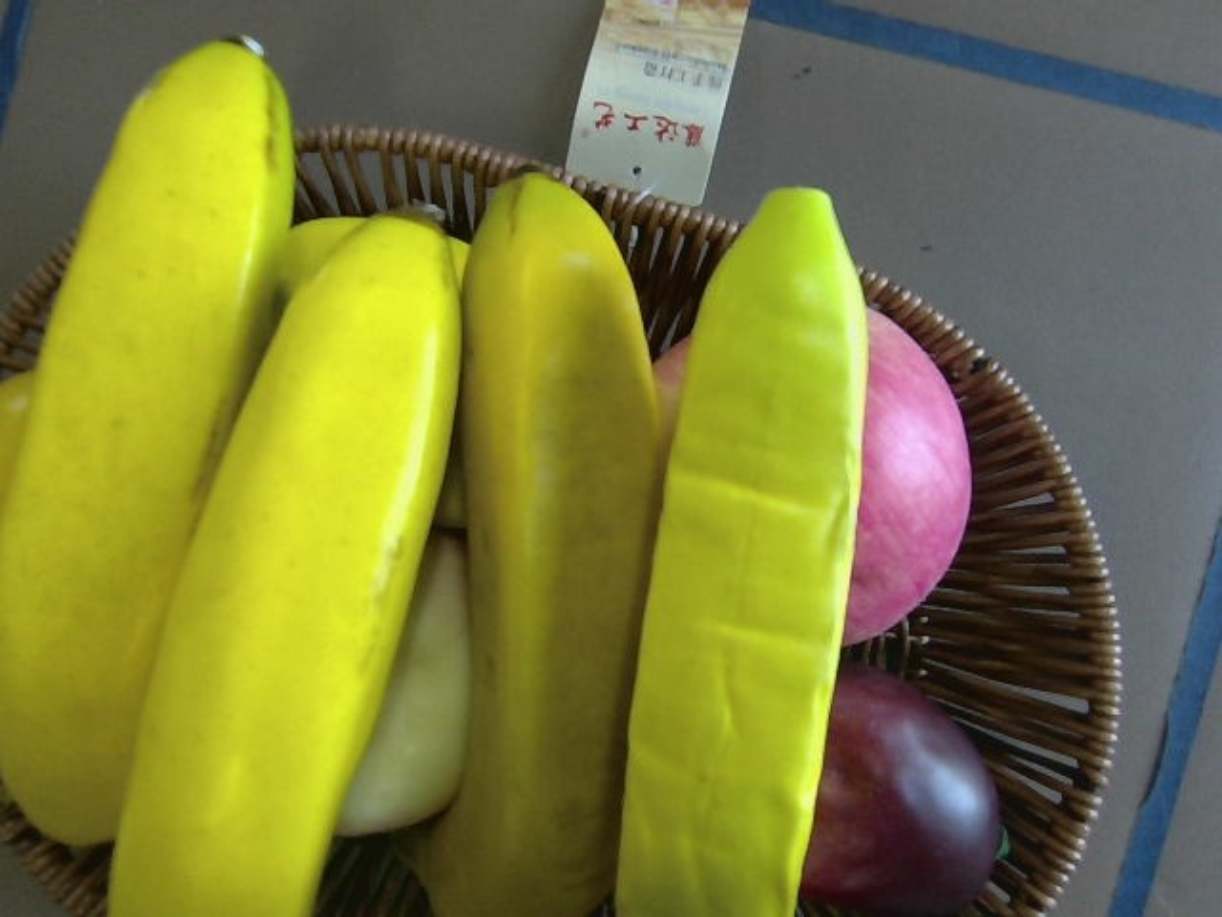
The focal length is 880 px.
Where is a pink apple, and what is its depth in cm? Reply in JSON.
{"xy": [915, 478], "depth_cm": 18.1}
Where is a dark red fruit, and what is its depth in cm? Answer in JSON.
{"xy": [900, 803], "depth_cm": 20.3}
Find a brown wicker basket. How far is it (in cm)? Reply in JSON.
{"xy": [1032, 574], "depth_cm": 23.1}
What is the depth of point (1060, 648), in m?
0.23
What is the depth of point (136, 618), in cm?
16.5
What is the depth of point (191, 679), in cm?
15.2
